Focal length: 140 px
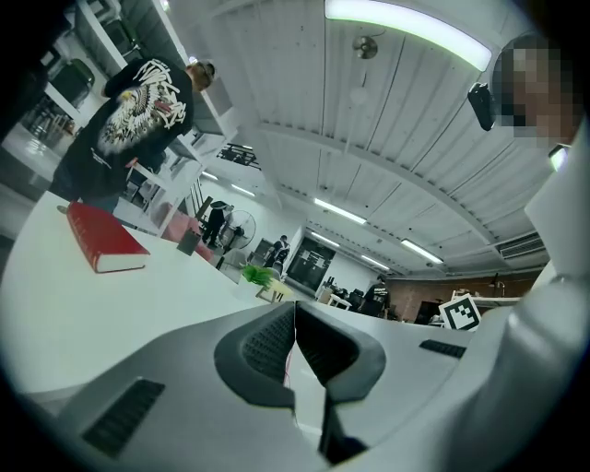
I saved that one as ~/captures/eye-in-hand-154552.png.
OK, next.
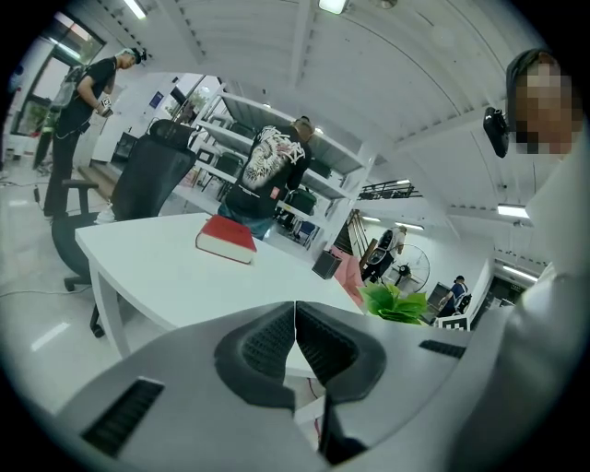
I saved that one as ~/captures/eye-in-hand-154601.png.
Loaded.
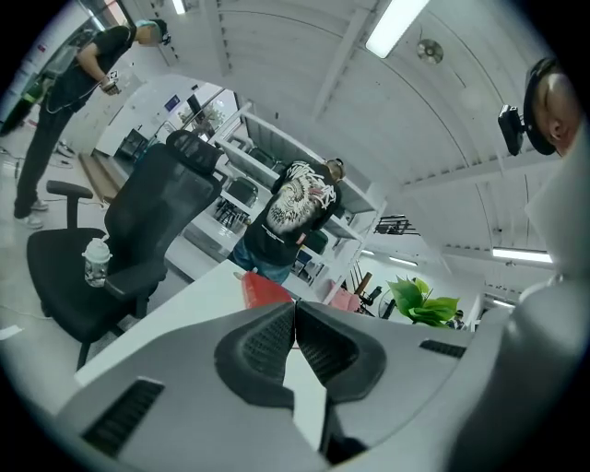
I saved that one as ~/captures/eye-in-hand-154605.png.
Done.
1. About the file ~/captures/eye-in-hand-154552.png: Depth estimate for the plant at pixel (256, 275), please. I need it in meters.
~0.55 m
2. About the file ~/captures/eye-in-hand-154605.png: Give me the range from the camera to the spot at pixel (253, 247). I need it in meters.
~0.78 m
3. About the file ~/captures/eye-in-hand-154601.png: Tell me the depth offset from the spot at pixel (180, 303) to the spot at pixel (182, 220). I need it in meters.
~0.27 m
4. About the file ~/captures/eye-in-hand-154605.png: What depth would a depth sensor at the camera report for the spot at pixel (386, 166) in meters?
~2.01 m
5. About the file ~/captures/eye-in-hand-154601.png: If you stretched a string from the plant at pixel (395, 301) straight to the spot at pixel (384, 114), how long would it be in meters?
~2.50 m
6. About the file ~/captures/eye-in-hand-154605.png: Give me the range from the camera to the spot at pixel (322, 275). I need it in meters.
~1.90 m
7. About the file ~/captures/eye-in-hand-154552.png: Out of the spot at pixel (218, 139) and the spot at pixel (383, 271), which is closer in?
The spot at pixel (218, 139)
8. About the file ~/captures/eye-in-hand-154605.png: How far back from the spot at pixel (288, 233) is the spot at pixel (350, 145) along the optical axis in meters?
~1.31 m
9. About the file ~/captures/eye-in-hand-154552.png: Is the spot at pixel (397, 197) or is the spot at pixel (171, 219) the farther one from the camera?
The spot at pixel (397, 197)
